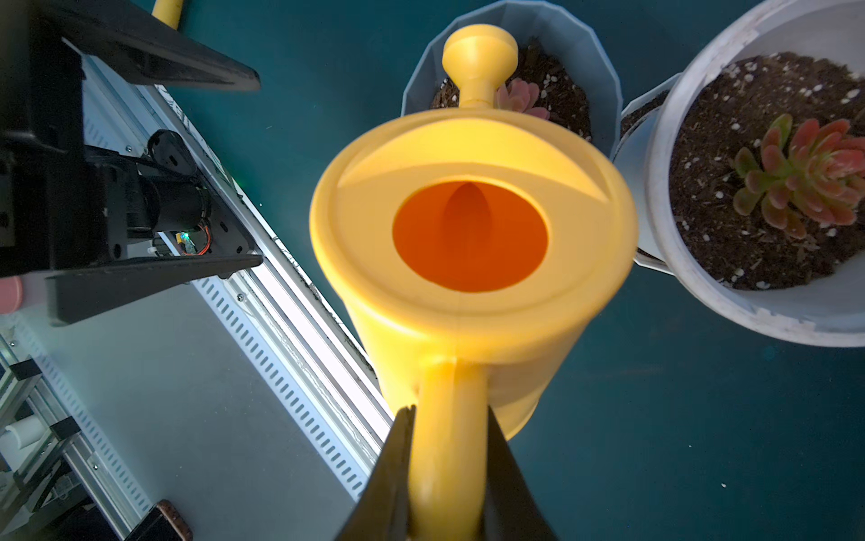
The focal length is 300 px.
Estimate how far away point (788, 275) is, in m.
0.195
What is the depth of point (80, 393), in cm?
51.6
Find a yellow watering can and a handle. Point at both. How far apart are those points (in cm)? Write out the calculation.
Yellow watering can: at (482, 179), depth ≈ 9.1 cm
Handle: at (448, 438), depth ≈ 5.6 cm
Gap in the image plane ≈ 5.4 cm
Depth gap = 9.1 - 5.6 = 3.5 cm
Total distance = sqrt(gap in the image plane^2 + depth gap^2) = sqrt(5.4^2 + 3.5^2) = 6.4 cm
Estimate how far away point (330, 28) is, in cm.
34.5
